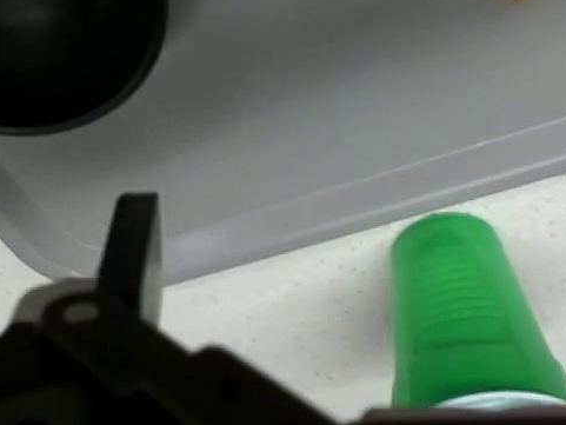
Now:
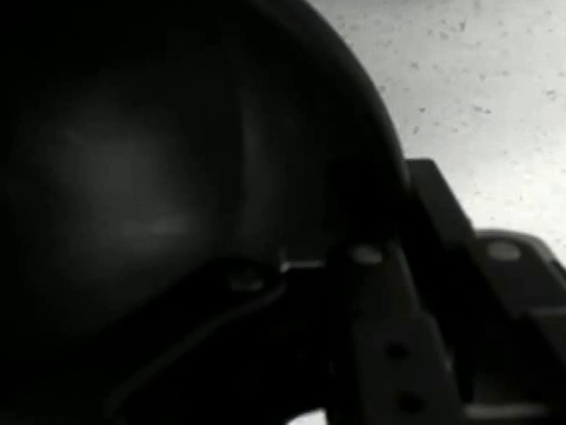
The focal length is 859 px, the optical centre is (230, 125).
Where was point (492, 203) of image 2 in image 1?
hidden
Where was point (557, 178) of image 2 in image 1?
hidden
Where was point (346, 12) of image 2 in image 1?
hidden
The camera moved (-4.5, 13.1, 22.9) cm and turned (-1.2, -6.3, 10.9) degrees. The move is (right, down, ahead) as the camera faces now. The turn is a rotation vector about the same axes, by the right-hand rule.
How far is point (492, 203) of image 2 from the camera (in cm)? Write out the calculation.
Match in image 1: hidden, so can't triangulate
Depth by eye ≈ 34.0 cm
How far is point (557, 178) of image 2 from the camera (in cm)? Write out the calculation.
Match in image 1: hidden, so can't triangulate
Depth by eye ≈ 33.1 cm
